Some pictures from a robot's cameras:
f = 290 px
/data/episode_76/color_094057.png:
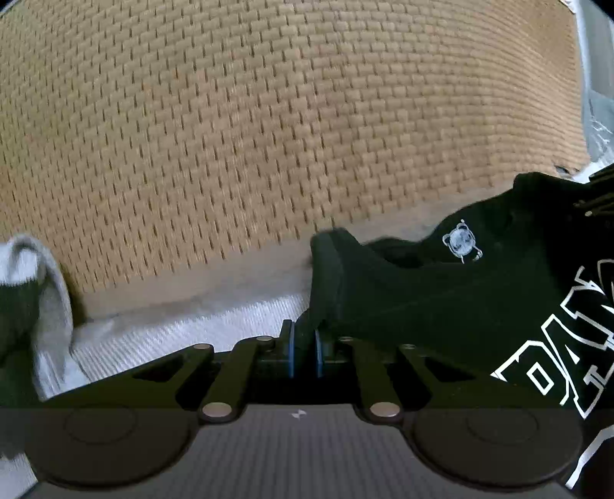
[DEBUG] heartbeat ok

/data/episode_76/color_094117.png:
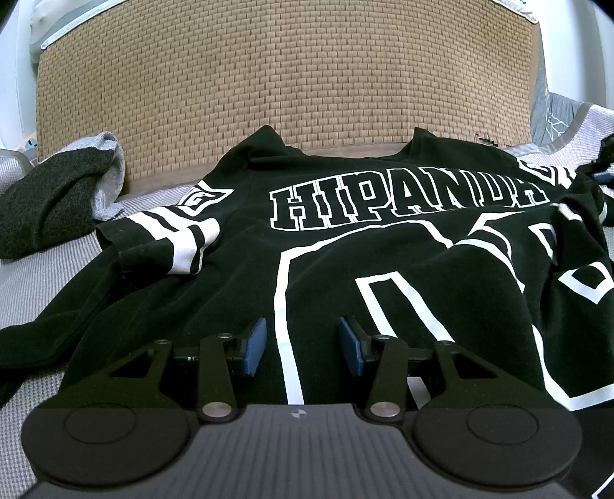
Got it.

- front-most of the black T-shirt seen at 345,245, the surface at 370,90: The black T-shirt seen at 345,245.
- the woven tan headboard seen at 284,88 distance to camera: 14.1 inches.
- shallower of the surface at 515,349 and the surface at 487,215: The surface at 515,349.
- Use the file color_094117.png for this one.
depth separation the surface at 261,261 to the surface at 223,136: 7.5 inches.
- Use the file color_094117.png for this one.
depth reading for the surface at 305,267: 7.1 inches.
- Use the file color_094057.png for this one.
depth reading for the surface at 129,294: 8.1 inches.
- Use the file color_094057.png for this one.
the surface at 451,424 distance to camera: 1.9 inches.
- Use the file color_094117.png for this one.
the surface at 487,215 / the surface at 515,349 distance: 5.3 inches.
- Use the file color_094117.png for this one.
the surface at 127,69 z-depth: 12.7 inches.
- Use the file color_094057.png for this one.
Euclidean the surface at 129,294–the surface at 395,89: 11.0 inches.
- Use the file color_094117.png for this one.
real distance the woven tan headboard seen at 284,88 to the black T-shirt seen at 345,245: 11.6 inches.
